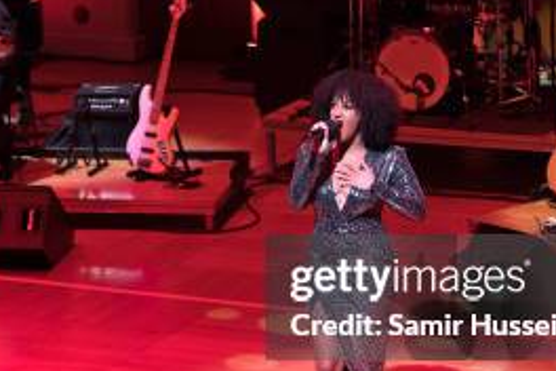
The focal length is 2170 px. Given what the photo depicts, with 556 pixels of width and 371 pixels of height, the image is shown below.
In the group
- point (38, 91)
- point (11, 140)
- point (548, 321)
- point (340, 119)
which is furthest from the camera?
point (38, 91)

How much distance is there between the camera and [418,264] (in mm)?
9897

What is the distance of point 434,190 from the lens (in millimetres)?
11681

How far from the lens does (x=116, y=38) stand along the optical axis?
15.5 meters

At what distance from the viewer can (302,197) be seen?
721 cm

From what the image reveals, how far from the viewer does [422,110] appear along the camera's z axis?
38.2 ft

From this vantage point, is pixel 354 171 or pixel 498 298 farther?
pixel 498 298

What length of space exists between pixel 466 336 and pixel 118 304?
5.35 ft

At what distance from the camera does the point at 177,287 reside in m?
9.97

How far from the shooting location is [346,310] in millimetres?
7165

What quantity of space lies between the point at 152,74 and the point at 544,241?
572 centimetres

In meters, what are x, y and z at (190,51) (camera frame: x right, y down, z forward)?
(-0.63, -0.96, 15.63)

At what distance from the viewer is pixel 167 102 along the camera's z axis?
45.7 feet

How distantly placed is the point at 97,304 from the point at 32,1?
4.61 m

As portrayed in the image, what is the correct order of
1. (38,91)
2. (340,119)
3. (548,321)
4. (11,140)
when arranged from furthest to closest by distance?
(38,91) > (11,140) > (548,321) > (340,119)

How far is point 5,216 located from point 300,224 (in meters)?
1.64

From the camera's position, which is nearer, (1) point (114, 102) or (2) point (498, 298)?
(2) point (498, 298)

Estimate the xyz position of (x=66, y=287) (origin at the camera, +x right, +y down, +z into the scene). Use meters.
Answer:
(-0.98, 0.47, 10.01)

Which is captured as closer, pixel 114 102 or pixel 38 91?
pixel 114 102

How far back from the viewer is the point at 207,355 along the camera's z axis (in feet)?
29.5

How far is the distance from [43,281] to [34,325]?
70cm

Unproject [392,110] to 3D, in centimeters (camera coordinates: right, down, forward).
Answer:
(38, -25, 719)

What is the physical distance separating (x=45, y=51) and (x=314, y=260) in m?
8.92
